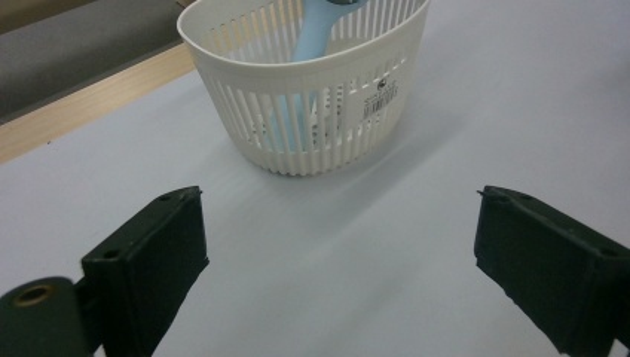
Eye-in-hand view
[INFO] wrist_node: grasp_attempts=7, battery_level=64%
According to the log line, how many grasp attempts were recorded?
The log line records 7 grasp attempts.

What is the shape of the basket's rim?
The rim of the basket is rounded.

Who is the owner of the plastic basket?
The photo does not show who owns the basket, so I cannot tell.

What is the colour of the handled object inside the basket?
Light blue.

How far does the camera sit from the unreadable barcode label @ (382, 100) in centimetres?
Approximately 20.7 centimetres

